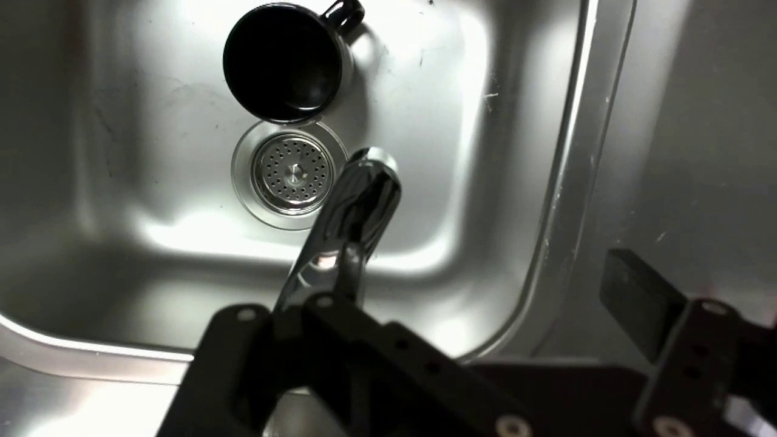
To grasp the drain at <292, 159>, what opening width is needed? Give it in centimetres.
8.3cm
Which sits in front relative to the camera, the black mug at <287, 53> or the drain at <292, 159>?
the black mug
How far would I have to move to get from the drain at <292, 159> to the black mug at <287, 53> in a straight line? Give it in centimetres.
11.7cm
